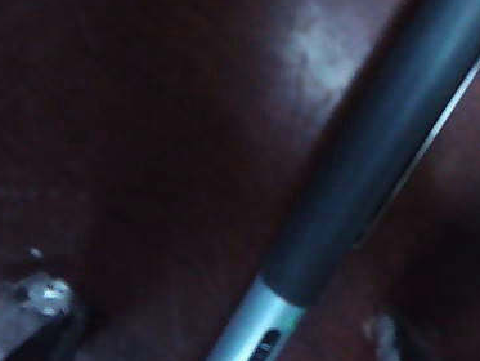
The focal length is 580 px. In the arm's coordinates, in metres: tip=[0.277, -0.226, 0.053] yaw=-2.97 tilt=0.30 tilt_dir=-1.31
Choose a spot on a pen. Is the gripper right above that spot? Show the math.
Pen: pixel (373, 178)
Spot straight below the gripper: (230, 305)
Offset right in the picture ≈ 0.024 m
Offset up in the picture ≈ 0.026 m
Picture right, in the arm's axes = (cos(yaw), sin(yaw)) = (cos(-2.97), sin(-2.97)) = (-0.985, -0.171)
Picture up, in the arm's axes = (-sin(yaw), cos(yaw)) = (0.171, -0.985)
Move = offset right × picture right + offset up × picture up = 0.024 × (-0.985, -0.171) + 0.026 × (0.171, -0.985) = (-0.019, -0.030) m
New position = tip + move = (0.277, -0.226) + (-0.019, -0.030) = (0.258, -0.256) m
Distance to move = √((-0.019)² + (-0.030)²) = 0.036 m
Lined up (within 0.02 m)? 0.036 ≥ 0.02, so no
